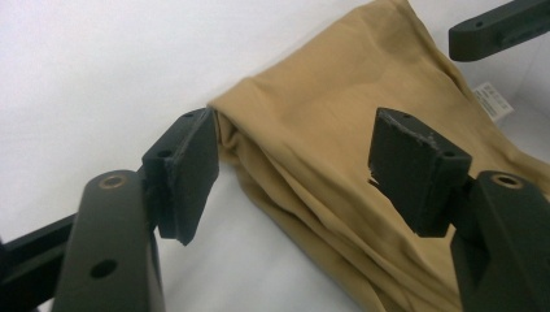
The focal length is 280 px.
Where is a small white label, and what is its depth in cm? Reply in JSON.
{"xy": [493, 102], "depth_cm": 19.8}
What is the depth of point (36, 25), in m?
0.166
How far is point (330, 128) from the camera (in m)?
0.162
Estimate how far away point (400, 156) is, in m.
0.091
